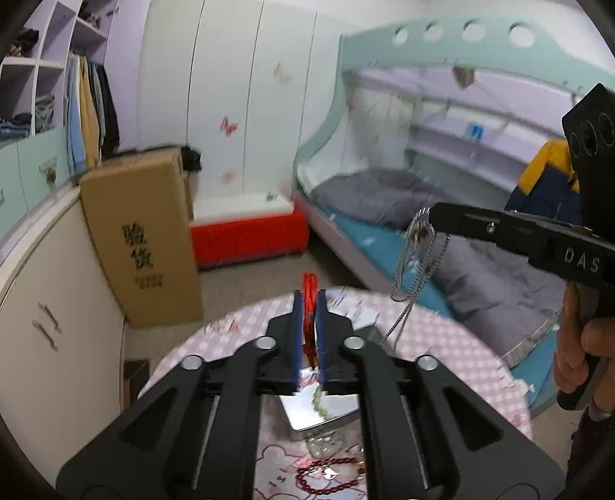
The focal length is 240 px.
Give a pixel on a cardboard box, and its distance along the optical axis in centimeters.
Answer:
[142, 239], 79.0 centimeters

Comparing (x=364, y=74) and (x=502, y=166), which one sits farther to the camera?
(x=364, y=74)

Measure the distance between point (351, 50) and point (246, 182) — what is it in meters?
1.21

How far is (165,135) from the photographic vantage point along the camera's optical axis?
3.880 ft

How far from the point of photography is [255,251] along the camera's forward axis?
1.48 metres

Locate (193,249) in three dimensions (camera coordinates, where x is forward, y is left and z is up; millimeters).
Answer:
(1271, 675, -72)

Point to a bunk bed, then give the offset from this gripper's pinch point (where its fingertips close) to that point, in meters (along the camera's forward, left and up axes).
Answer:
[423, 185], offset (1.385, -0.805, 0.404)

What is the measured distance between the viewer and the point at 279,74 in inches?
50.95

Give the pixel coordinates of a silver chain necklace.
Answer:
(417, 256)

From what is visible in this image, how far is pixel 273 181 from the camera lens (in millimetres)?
1684

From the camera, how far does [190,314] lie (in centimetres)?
107.4

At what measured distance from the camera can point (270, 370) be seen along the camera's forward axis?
6.7 cm

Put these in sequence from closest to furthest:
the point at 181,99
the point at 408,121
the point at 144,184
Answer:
the point at 144,184 < the point at 181,99 < the point at 408,121

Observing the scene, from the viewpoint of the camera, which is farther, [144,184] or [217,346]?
[144,184]

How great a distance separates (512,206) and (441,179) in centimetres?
85.5

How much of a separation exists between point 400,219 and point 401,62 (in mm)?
866

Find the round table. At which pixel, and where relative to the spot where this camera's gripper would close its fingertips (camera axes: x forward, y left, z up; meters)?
(442, 346), offset (0.180, -0.215, -0.142)

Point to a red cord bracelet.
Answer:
[308, 287]

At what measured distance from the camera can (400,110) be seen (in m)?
1.79

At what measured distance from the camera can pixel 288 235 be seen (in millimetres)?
1532

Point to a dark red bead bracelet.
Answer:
(327,477)

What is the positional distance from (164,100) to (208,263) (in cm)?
106.7

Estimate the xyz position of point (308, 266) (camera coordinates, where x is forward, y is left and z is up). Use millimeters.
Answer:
(1614, 9, -196)
